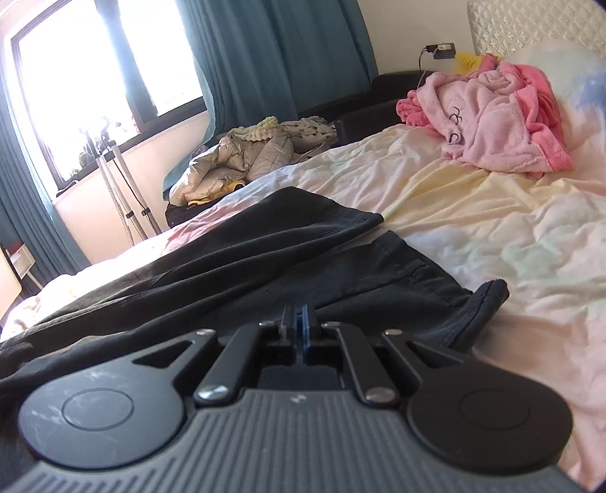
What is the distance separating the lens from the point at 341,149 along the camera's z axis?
721mm

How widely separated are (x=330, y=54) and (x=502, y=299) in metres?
1.86

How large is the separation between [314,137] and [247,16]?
0.91 meters

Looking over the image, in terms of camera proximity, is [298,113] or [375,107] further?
[298,113]

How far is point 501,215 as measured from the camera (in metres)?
0.34

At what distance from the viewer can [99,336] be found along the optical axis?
13.71 inches

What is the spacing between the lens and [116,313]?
35.4 centimetres

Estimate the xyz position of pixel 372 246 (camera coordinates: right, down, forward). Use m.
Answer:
(0.099, 0.003, 0.361)

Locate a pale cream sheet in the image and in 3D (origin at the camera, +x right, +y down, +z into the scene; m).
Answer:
[492,228], at (0.273, -0.022, 0.324)

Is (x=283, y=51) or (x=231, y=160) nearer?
(x=231, y=160)

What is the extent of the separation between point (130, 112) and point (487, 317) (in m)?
2.01

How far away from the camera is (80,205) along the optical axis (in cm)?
143.3

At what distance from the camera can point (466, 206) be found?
38.2 cm

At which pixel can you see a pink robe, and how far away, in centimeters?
(496, 121), 41.2 centimeters

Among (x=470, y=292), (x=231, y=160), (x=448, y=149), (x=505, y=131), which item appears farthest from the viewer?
(x=231, y=160)

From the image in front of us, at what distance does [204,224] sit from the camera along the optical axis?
0.58 m

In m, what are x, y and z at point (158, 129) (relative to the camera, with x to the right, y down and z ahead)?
(-0.872, -0.719, 1.524)

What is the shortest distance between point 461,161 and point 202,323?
570 mm

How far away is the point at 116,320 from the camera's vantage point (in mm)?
353

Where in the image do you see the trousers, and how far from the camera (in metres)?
(288, 243), 0.393 metres
